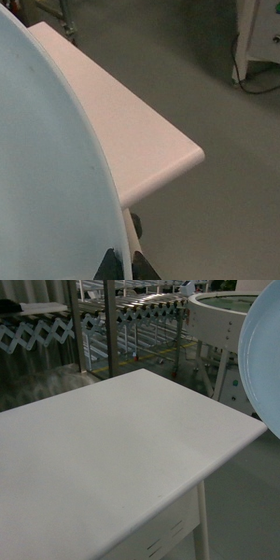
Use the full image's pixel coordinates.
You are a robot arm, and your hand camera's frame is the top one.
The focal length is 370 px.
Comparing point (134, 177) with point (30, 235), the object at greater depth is point (134, 177).
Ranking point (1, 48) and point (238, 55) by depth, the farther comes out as point (238, 55).
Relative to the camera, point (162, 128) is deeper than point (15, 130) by 43.0 cm.
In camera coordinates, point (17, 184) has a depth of 10.8 cm.
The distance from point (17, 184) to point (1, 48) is 3.9 cm.
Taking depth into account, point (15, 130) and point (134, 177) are 37.2 cm apart.
